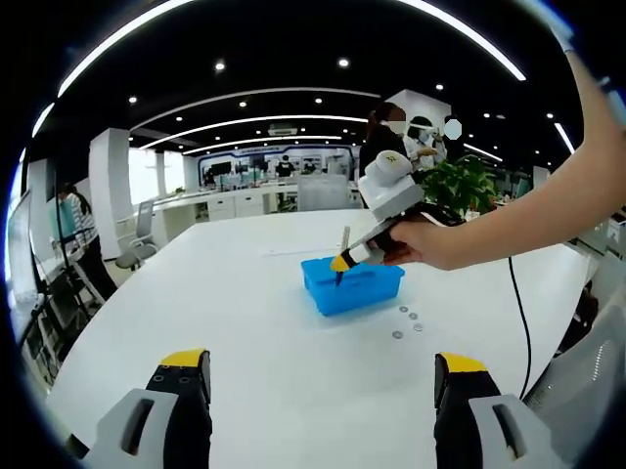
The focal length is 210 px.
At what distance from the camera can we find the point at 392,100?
8.645ft

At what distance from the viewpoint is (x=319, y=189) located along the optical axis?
1676 millimetres

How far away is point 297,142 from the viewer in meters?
4.900

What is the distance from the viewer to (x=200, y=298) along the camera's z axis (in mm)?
368

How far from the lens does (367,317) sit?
32.7cm

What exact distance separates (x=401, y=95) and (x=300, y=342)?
357.7 cm

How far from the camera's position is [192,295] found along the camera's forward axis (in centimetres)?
37.6

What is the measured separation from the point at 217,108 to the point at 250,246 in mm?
4337

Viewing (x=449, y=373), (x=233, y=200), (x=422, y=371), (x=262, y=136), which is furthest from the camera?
(x=262, y=136)

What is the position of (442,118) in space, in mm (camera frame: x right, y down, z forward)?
(1933, -2199, 2422)

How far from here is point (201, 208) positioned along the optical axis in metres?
3.763

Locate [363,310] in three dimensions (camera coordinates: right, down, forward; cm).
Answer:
(6.8, 9.8, 34.3)

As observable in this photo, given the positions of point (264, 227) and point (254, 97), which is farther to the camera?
point (254, 97)

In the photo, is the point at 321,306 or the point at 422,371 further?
the point at 321,306

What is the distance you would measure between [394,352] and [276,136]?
573.1 cm

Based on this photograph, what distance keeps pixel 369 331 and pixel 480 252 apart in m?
0.196

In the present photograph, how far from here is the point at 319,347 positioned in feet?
0.881

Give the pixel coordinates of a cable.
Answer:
[521,312]
